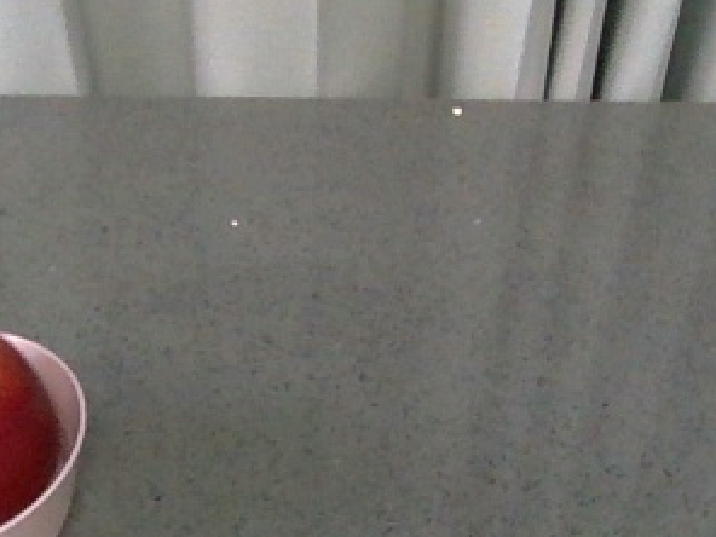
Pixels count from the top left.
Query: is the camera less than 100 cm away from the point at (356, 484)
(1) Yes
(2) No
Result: 1
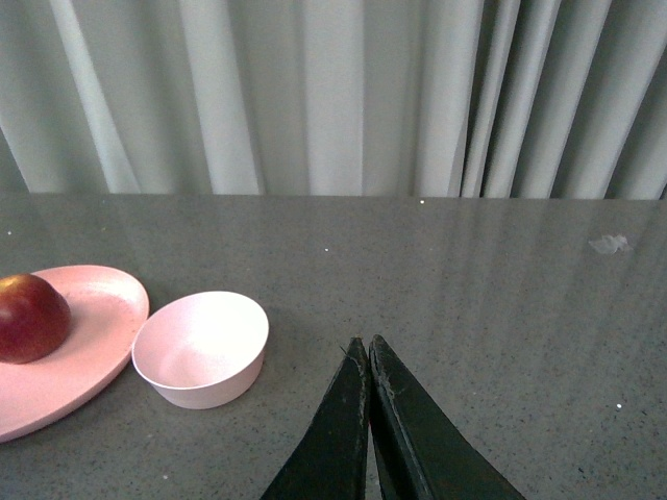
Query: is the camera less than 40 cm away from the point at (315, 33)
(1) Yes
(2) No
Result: 2
